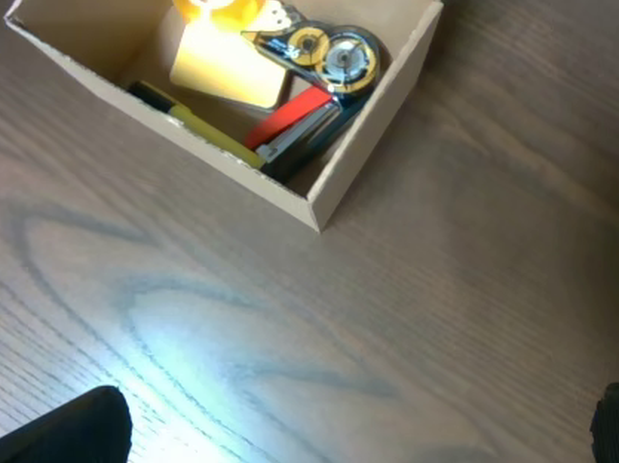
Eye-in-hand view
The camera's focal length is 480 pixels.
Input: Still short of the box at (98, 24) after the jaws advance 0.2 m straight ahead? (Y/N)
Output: Y
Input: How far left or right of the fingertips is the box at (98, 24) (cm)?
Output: 16.2 left
